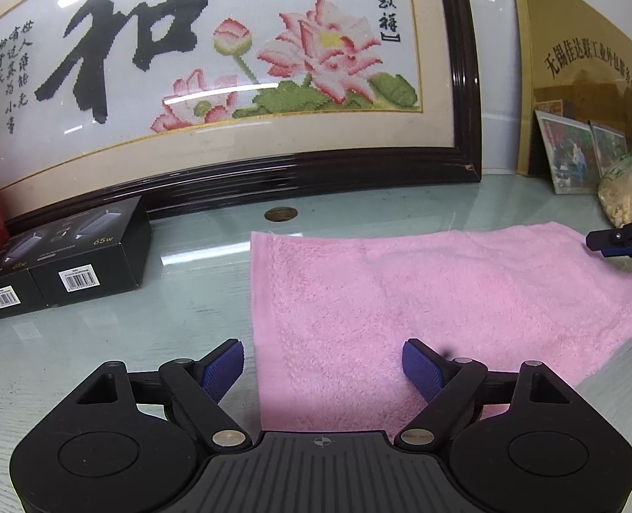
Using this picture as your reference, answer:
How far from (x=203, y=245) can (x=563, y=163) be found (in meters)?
0.546

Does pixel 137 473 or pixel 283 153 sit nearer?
pixel 137 473

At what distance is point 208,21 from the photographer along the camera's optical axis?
0.276m

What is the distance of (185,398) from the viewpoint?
72 millimetres

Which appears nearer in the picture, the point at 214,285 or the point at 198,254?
the point at 214,285

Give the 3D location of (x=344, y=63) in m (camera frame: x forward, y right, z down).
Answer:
(0.323, 0.031, -0.225)

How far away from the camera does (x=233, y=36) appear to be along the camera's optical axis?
11.38 inches

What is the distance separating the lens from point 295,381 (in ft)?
0.496

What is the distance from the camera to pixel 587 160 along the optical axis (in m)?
0.408

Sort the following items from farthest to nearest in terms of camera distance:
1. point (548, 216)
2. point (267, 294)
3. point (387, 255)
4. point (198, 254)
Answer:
point (548, 216) > point (198, 254) > point (387, 255) > point (267, 294)

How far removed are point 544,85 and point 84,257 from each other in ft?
2.164

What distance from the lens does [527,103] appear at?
396 mm

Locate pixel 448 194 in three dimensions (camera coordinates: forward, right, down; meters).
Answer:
(0.375, 0.167, -0.079)

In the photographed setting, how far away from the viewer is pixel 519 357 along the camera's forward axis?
14.2cm

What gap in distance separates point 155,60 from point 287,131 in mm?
183

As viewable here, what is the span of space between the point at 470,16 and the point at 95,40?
483 mm

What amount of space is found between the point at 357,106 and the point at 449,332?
286 millimetres

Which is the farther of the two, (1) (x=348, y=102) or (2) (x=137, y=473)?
(1) (x=348, y=102)

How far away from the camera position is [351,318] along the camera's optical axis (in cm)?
17.8

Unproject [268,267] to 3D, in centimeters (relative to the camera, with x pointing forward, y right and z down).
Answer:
(22.6, -3.4, 0.8)

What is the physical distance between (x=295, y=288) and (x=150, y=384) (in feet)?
0.413

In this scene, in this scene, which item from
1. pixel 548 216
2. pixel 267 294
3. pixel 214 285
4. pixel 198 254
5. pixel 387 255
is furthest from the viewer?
pixel 548 216

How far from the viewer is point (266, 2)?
27.9 cm
